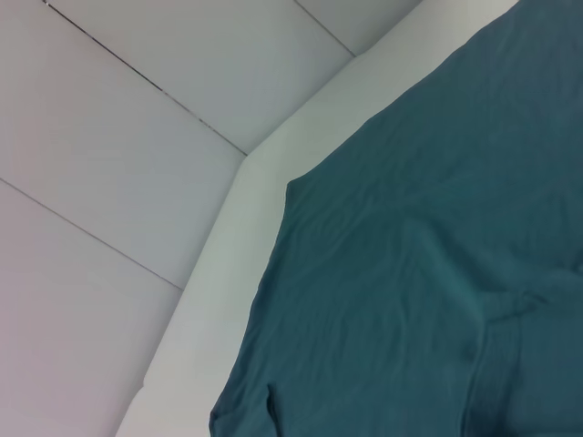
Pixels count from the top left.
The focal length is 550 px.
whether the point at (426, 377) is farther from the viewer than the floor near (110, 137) no
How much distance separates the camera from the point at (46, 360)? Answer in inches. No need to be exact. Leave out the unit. 36
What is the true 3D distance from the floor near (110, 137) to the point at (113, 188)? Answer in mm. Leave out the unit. 113
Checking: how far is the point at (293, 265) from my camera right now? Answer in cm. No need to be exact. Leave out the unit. 71
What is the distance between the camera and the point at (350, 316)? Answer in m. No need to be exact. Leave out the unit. 0.53
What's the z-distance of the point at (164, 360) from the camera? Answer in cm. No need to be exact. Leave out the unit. 94
